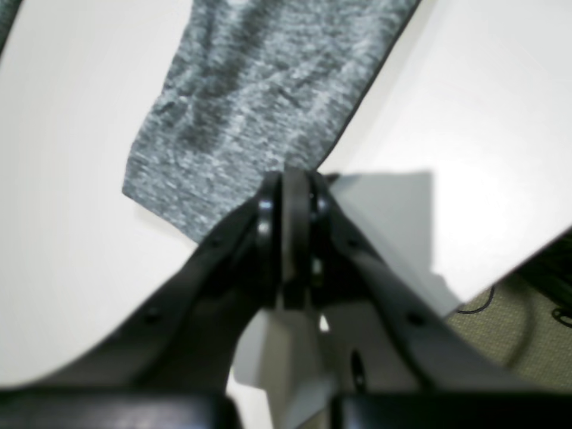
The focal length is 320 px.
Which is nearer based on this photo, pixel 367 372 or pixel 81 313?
pixel 367 372

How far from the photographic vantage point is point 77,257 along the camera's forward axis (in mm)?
184

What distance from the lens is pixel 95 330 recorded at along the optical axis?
0.181 m

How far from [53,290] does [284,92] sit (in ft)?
0.586

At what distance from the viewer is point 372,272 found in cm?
7.4

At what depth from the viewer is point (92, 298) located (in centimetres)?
18.2

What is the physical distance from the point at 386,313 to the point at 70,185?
0.185m

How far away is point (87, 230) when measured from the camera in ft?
0.590

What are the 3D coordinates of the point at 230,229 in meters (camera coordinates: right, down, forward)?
(-0.016, 0.004, 0.093)

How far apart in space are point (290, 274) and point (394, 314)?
0.135ft

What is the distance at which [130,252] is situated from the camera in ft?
0.555

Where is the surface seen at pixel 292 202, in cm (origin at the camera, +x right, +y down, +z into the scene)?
(0.2, -0.4, 9.9)

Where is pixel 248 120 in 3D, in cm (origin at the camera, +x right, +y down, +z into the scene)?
(-1.6, -4.0, 13.8)

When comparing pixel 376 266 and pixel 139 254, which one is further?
pixel 139 254

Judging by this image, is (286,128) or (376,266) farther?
(286,128)

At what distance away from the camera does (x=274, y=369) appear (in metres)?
0.136

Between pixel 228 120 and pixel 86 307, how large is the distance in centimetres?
13.6

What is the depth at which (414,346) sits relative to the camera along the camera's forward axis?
2.21 inches

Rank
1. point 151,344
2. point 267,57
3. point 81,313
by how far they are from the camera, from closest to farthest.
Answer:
point 151,344, point 267,57, point 81,313

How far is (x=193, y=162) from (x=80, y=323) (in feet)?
0.401

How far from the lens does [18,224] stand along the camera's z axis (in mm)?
201

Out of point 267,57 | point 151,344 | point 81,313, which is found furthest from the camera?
point 81,313
